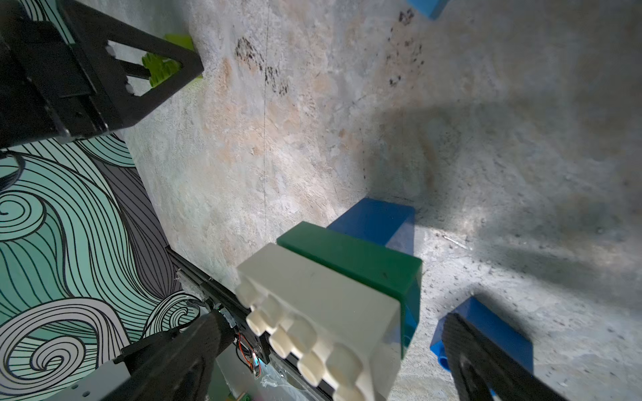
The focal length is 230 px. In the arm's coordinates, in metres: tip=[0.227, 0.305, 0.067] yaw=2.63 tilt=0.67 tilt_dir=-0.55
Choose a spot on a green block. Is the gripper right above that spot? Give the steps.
Green block: pixel (389, 270)
Spot straight below the gripper: (392, 248)
Offset right in the picture ≈ 0.019 m
Offset up in the picture ≈ 0.030 m (measured parallel to the ground, though from here the point appears below the landing spot)
Picture right, in the arm's axes = (cos(yaw), sin(yaw)) = (cos(2.63), sin(2.63)) = (-0.872, 0.490)
Picture up, in the arm's axes = (-sin(yaw), cos(yaw)) = (-0.490, -0.872)
Move = offset right · picture right + offset up · picture up = 0.019 · (-0.872, 0.490) + 0.030 · (-0.490, -0.872) = (-0.031, -0.017) m
Target = tip + move = (0.227, 0.305) + (-0.031, -0.017) = (0.196, 0.288) m
Distance to move = √((-0.031)² + (-0.017)²) = 0.035 m
Lined up (within 0.02 m)? 0.035 ≥ 0.02, so no
